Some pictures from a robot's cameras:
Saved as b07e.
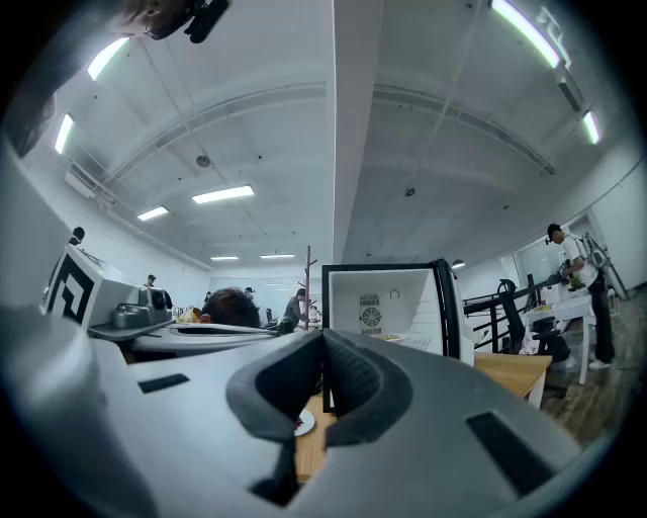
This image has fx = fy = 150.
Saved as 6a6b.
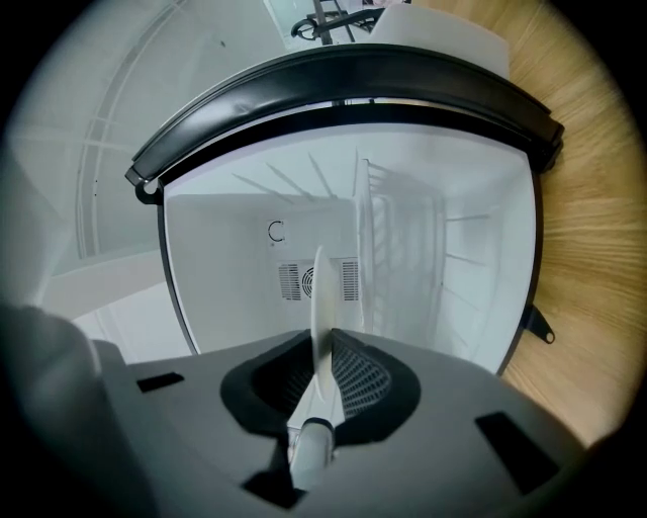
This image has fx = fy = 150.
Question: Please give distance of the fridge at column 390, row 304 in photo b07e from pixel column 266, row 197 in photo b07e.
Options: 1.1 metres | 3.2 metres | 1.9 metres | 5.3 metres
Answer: 3.2 metres

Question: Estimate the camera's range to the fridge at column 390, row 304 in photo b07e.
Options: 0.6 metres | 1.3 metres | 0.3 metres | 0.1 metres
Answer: 0.6 metres

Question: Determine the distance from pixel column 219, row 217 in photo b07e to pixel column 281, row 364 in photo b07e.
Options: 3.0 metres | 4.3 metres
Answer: 4.3 metres

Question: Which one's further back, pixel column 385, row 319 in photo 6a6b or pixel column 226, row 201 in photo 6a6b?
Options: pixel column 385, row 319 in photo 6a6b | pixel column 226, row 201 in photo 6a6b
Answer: pixel column 385, row 319 in photo 6a6b

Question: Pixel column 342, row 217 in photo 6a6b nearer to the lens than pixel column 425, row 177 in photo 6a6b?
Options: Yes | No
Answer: No

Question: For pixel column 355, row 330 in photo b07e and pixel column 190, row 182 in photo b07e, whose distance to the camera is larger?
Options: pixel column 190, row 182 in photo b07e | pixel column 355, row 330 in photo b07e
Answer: pixel column 190, row 182 in photo b07e

